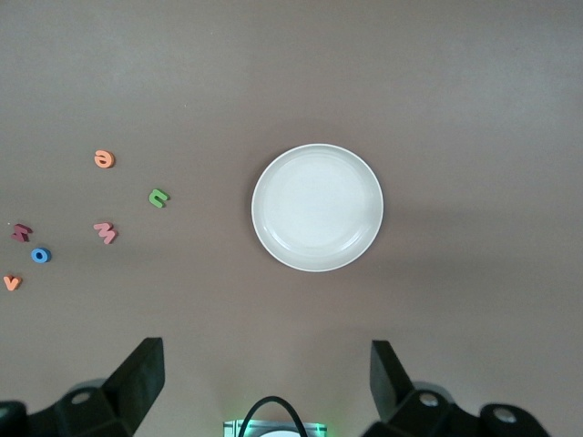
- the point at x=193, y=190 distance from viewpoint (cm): 54.5
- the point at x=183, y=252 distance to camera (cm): 57.1
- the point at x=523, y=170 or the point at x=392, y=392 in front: point at x=392, y=392
